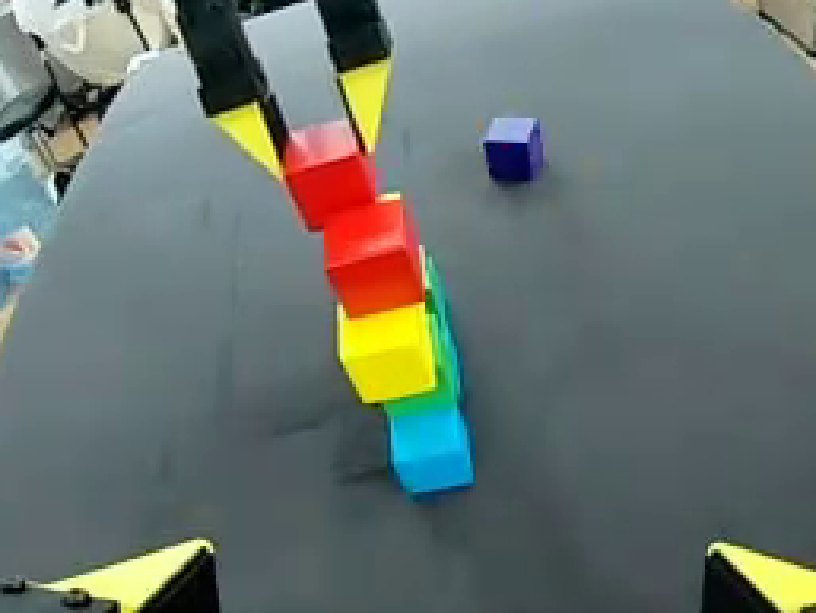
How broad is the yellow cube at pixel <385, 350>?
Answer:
about 1.3 inches
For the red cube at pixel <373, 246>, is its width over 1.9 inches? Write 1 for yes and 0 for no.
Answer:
0
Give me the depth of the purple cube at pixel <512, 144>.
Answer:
about 16.4 inches
